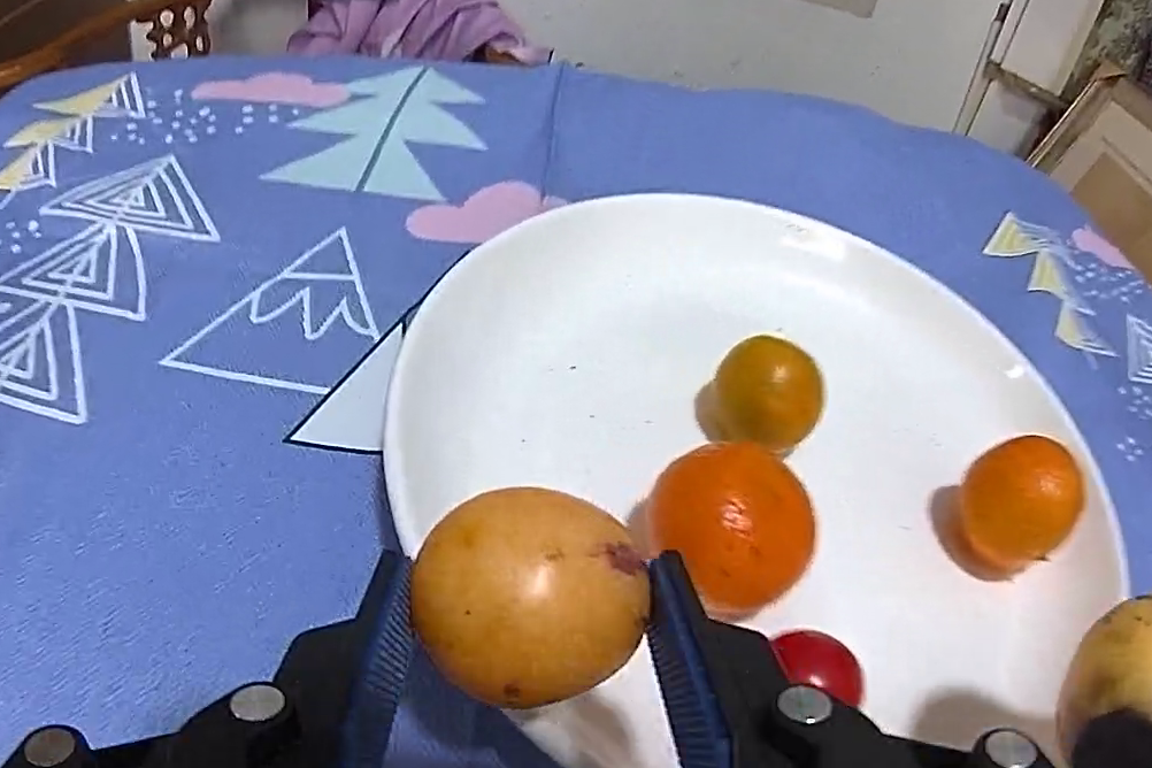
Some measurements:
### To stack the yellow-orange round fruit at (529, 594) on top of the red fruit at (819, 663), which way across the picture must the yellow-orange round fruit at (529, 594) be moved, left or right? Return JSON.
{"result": "right"}

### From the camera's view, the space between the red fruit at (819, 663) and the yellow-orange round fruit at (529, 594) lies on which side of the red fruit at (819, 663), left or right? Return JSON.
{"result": "left"}

